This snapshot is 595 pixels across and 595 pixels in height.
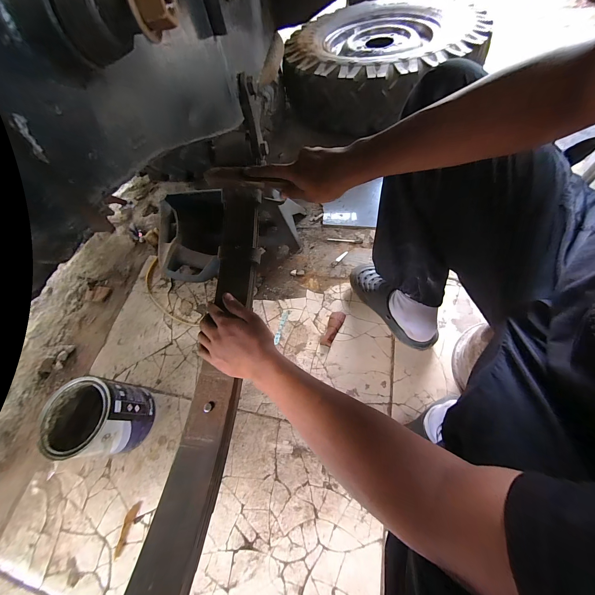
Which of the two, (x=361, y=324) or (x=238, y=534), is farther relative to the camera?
(x=361, y=324)

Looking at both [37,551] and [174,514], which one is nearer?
[174,514]

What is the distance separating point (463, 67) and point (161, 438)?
2.924 ft

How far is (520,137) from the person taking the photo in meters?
0.279

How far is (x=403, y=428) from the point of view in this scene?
0.253 meters

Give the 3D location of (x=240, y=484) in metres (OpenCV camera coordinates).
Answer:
(-0.119, 0.391, 0.536)

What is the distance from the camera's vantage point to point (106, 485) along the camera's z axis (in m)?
0.551

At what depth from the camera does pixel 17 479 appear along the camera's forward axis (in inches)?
22.32

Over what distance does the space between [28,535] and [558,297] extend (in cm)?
100.1

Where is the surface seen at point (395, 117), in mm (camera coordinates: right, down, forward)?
(331, -607, 863)

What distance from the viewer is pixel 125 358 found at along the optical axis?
0.689 m

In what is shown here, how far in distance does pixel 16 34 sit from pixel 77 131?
0.147 feet

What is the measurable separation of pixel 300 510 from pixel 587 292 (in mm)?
569

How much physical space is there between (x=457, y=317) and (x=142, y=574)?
27.45 inches

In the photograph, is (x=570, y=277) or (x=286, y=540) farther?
(x=286, y=540)

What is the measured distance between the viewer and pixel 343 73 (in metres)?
0.830

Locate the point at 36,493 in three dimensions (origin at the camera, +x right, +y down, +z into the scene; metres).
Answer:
(-0.565, 0.424, 0.555)

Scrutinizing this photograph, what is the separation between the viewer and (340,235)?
808mm

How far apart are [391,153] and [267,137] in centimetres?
83.3

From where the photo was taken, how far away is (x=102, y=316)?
747 mm

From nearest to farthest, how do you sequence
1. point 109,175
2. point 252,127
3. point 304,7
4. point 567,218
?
point 109,175
point 567,218
point 252,127
point 304,7

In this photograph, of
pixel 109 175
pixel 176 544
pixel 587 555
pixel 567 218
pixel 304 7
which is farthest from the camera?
pixel 304 7

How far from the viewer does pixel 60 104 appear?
0.512 feet
